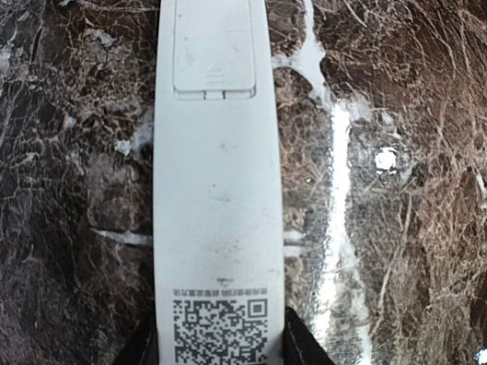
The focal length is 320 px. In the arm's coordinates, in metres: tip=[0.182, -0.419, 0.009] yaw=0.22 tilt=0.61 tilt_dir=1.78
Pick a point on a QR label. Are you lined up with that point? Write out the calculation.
QR label: at (220, 335)
Spot straight below the gripper: (221, 320)
Offset right in the picture ≈ 0.000 m
Offset up in the picture ≈ 0.003 m
Picture right, in the arm's axes = (cos(yaw), sin(yaw)) = (cos(0.22), sin(0.22)) = (0.976, 0.218)
Picture up, in the arm's axes = (-sin(yaw), cos(yaw)) = (-0.218, 0.976)
Move = offset right × picture right + offset up × picture up = 0.000 × (0.976, 0.218) + 0.003 × (-0.218, 0.976) = (-0.001, 0.003) m
New position = tip + move = (0.182, -0.419) + (-0.001, 0.003) = (0.181, -0.416) m
Distance to move = √((-0.001)² + 0.003²) = 0.003 m
Lined up (within 0.02 m)? 0.003 < 0.02, so yes
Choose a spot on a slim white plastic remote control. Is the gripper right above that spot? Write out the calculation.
Slim white plastic remote control: at (218, 228)
Spot straight below the gripper: (221, 320)
Offset right in the picture ≈ -0.001 m
Offset up in the picture ≈ 0.032 m
Picture right, in the arm's axes = (cos(yaw), sin(yaw)) = (cos(0.22), sin(0.22)) = (0.976, 0.218)
Picture up, in the arm's axes = (-sin(yaw), cos(yaw)) = (-0.218, 0.976)
Move = offset right × picture right + offset up × picture up = -0.001 × (0.976, 0.218) + 0.032 × (-0.218, 0.976) = (-0.008, 0.031) m
New position = tip + move = (0.182, -0.419) + (-0.008, 0.031) = (0.174, -0.388) m
Distance to move = √((-0.008)² + 0.031²) = 0.032 m
Lined up (within 0.02 m)? 0.032 ≥ 0.02, so no
